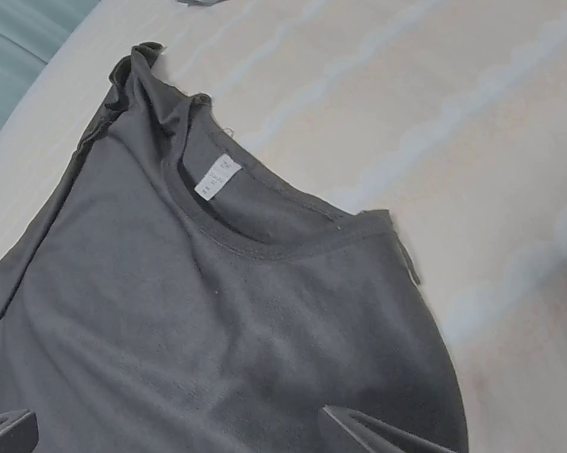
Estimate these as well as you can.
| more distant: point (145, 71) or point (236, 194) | point (145, 71) |
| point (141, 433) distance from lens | 14.0 cm |
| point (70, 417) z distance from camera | 16.9 cm |
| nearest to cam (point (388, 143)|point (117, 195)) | point (388, 143) |
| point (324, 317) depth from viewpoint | 13.6 cm |
